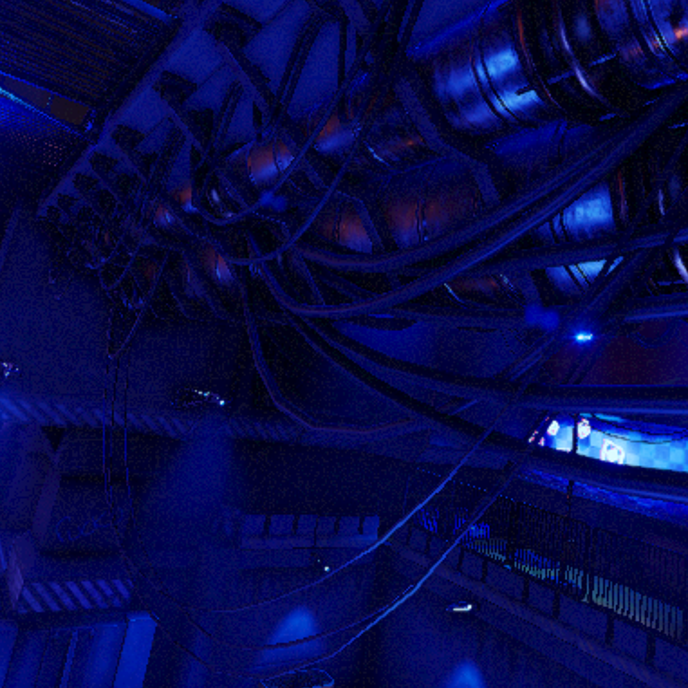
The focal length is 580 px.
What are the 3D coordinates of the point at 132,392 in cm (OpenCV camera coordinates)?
(-556, 113, 1631)

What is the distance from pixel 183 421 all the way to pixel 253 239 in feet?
36.5

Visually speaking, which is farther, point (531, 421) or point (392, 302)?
point (531, 421)

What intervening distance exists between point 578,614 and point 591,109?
49.4ft

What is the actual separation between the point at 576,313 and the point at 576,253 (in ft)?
1.91

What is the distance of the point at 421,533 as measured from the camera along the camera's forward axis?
20.2 meters

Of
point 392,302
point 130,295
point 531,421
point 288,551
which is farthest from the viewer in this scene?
point 531,421

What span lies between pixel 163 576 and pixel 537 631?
423 inches

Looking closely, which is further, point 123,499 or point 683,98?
point 123,499

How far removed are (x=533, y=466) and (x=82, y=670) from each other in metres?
16.6

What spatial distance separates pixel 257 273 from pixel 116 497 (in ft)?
38.6

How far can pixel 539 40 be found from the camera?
110 inches

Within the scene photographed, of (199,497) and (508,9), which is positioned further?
(199,497)

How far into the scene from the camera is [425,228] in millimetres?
4972

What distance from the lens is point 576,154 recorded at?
11.1 ft

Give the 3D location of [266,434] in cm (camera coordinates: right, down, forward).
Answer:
(-254, 285, 2058)

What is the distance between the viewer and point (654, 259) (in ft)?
9.72

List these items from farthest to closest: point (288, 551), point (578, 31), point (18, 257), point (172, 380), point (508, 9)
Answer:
point (288, 551), point (172, 380), point (18, 257), point (508, 9), point (578, 31)

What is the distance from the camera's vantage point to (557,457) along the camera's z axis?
334cm

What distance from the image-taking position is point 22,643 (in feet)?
51.7

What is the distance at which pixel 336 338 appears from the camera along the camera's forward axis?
17.1 feet

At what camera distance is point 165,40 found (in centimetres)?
558

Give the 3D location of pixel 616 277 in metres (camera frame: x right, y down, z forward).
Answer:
(1.57, -0.39, 3.19)
